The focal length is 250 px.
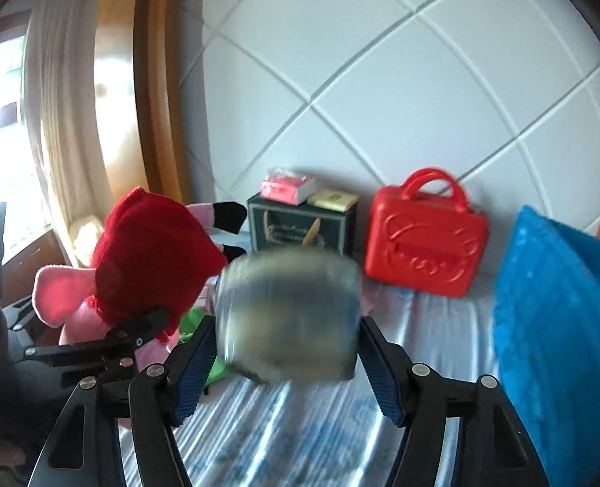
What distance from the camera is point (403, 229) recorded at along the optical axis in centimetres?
51.8

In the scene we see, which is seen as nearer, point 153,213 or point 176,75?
point 153,213

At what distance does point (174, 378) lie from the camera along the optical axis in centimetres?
6.5

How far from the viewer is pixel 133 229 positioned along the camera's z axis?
139 mm

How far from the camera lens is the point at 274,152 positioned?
71.5 centimetres

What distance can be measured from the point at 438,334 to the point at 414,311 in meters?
0.087

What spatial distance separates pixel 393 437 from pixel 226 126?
89.0cm

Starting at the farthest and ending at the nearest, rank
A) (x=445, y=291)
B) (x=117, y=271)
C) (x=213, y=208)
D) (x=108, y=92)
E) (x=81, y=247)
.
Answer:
1. (x=81, y=247)
2. (x=108, y=92)
3. (x=445, y=291)
4. (x=213, y=208)
5. (x=117, y=271)

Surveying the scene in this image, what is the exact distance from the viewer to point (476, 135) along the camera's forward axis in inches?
19.29

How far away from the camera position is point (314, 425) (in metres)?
0.316

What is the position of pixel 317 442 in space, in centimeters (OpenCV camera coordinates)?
(3.0, 29.9, 29.0)

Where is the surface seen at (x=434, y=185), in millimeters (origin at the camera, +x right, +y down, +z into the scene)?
(339, -148, 554)

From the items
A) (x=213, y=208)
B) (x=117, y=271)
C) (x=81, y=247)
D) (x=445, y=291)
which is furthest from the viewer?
(x=81, y=247)

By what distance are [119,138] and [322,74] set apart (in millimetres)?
740

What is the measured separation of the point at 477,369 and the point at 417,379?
0.488 metres

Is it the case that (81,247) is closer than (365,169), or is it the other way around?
(365,169)

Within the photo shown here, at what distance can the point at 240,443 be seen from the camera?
0.282m

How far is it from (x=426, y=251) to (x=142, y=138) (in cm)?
90.6

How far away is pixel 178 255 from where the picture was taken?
161 millimetres

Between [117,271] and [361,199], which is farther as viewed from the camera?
[361,199]

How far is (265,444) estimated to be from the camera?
11.21 inches

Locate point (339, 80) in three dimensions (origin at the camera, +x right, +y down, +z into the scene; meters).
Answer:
(0.109, -0.429, 0.554)

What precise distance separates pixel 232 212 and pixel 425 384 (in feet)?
0.614
